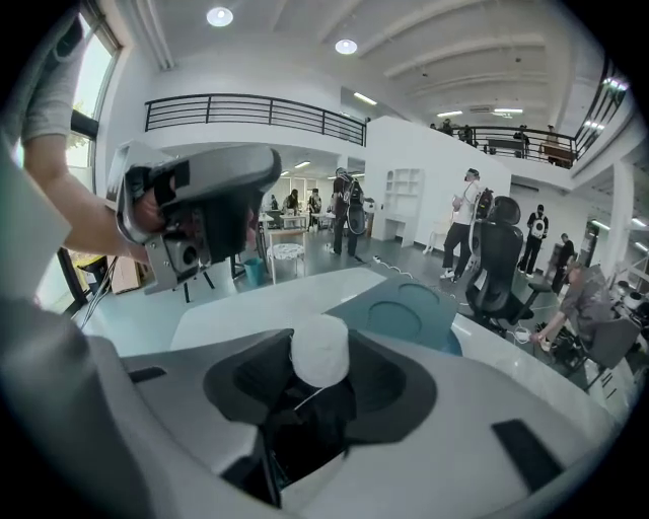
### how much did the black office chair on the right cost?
Can't tell the chair's price from a photo.

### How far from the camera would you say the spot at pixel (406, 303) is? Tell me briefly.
0.23m.

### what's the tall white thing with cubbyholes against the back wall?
a shelving unit

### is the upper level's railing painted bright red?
No, it's black.

